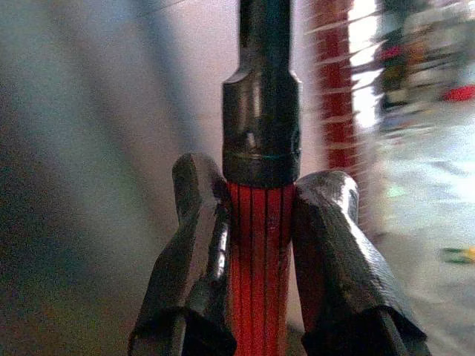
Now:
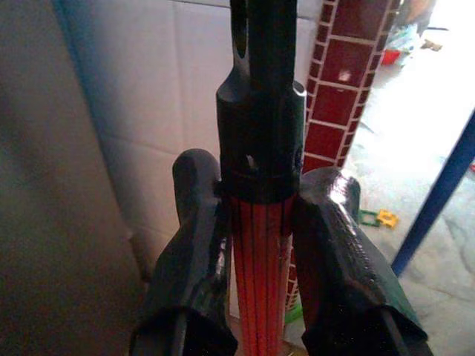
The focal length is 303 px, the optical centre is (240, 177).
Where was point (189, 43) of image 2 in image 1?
hidden
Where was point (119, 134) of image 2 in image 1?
hidden
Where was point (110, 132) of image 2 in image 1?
hidden
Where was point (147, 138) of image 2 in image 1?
hidden
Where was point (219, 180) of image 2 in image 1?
on the gripper
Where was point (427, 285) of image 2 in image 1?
out of view
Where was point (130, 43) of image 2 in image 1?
[217, 146]
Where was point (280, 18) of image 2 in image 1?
on the gripper
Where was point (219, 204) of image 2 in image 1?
on the gripper
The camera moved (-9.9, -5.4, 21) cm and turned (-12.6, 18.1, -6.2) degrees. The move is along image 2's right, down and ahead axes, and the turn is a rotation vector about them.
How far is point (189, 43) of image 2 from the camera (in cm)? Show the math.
Match in image 1: hidden, so can't triangulate
Depth by eye ≈ 37.3 cm
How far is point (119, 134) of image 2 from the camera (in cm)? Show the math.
Match in image 1: hidden, so can't triangulate
Depth by eye ≈ 52.3 cm
